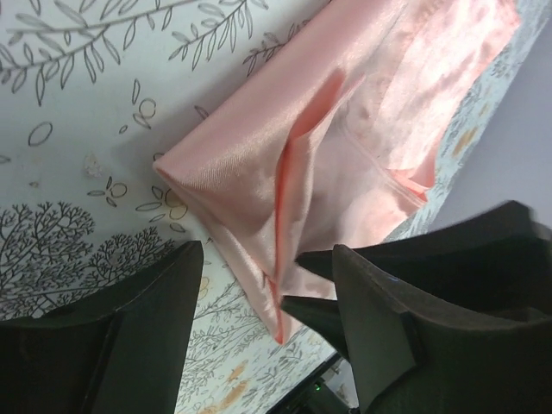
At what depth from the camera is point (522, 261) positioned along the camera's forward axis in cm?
14.9

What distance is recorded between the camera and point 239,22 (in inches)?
4.42

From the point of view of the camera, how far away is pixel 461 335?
0.051 meters

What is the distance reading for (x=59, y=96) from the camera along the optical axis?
85 mm

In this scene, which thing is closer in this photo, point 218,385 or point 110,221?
point 110,221

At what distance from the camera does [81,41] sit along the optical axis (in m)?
0.083

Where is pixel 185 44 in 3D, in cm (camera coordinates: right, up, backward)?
(-2.5, 5.1, -10.2)

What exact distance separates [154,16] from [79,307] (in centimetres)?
7.8

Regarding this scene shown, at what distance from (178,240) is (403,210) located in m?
0.230

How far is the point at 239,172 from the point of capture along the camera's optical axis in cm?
12.8

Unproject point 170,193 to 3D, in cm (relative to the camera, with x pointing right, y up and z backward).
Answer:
(-3.7, 0.6, -12.8)

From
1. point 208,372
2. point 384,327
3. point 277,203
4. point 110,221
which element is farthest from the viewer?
point 208,372

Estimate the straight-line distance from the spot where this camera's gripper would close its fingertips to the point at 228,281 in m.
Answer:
0.051

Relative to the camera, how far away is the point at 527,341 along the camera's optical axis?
1.65 inches

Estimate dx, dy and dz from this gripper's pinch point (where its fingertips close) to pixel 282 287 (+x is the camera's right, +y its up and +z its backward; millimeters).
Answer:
(10, -31, -66)

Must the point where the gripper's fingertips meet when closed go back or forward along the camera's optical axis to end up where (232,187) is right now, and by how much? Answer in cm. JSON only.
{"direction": "back", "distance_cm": 1.9}

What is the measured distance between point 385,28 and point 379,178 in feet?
0.400

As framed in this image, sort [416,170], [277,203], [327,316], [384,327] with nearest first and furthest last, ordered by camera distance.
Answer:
1. [384,327]
2. [277,203]
3. [327,316]
4. [416,170]

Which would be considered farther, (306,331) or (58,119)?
(306,331)

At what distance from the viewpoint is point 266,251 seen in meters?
0.176

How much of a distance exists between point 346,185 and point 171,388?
0.153 m

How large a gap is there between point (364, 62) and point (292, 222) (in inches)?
3.23

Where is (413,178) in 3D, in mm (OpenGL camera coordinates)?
(132, 29, -308)

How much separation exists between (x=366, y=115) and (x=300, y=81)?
0.283ft

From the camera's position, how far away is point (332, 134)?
182 millimetres

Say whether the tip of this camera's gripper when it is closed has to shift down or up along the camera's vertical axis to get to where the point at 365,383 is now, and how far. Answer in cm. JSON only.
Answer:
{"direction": "down", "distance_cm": 3.4}

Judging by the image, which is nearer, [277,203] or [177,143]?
[177,143]
